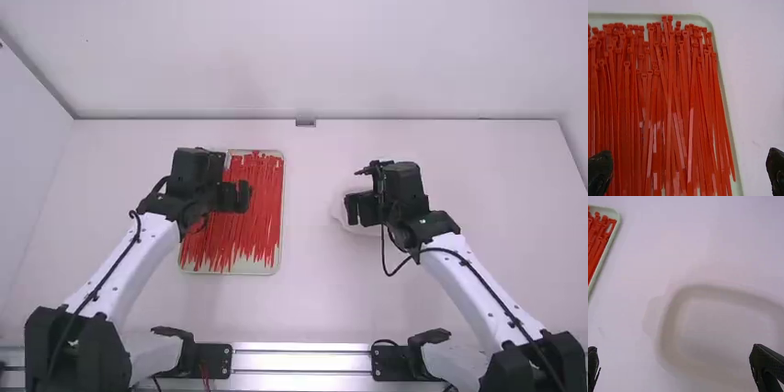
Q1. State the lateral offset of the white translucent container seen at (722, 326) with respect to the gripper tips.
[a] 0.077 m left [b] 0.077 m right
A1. [b]

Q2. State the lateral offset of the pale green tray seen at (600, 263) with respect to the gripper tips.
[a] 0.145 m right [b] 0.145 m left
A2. [b]

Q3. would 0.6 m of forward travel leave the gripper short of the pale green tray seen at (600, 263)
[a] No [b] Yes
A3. [a]

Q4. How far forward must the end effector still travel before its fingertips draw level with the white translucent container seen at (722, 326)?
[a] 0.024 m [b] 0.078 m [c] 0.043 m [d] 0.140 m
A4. [d]

